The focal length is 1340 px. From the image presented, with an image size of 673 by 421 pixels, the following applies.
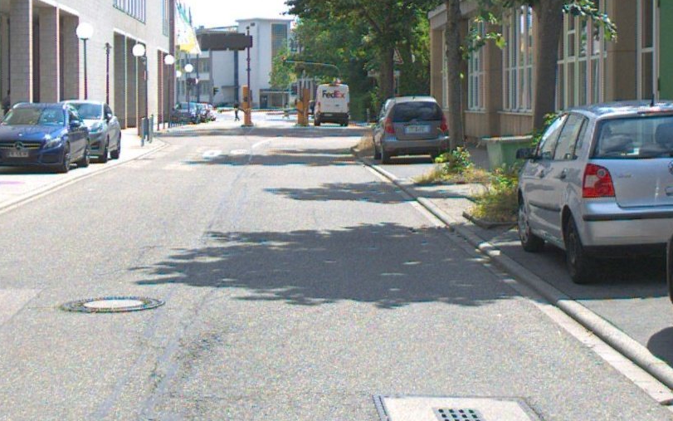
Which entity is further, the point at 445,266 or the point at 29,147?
the point at 29,147

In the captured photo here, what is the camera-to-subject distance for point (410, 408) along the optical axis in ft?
22.7

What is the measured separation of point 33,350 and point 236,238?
275 inches

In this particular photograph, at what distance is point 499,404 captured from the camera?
23.2 feet

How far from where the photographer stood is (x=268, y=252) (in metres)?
14.2

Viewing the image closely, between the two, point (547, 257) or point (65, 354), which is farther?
point (547, 257)

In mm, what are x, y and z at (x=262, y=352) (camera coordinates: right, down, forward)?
(-456, 837, 8393)

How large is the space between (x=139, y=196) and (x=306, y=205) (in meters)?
3.54

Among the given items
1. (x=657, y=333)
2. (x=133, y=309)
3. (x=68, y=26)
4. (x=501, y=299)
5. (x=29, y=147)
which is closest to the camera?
(x=657, y=333)

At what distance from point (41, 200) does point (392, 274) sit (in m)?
10.9

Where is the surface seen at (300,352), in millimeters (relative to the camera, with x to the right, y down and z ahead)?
(-226, 843, 8507)

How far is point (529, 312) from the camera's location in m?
10.3

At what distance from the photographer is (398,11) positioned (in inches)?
1544

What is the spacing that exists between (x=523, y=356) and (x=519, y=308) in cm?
196

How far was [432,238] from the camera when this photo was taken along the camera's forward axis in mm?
15727

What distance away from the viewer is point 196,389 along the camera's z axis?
742 centimetres

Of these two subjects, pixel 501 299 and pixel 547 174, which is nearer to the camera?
pixel 501 299

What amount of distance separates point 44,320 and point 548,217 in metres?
4.30

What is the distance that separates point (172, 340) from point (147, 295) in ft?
7.20

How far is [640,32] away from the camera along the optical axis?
2497 centimetres

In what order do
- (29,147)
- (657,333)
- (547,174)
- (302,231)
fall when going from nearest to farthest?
(657,333), (547,174), (302,231), (29,147)

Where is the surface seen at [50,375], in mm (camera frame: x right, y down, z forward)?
(-1627, 891, 7691)

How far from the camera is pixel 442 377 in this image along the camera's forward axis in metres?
7.77
